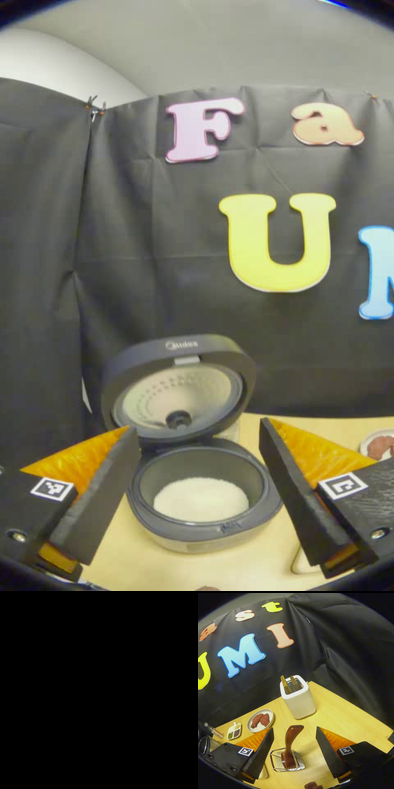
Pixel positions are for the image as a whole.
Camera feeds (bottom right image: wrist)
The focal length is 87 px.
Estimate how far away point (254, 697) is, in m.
0.712
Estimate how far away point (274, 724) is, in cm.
43.6
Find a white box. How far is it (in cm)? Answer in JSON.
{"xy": [298, 697], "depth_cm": 33.7}
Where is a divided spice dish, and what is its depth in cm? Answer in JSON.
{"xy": [234, 731], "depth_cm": 46.4}
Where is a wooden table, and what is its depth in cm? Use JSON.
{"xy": [350, 721], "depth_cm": 28.1}
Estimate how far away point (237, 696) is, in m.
0.654
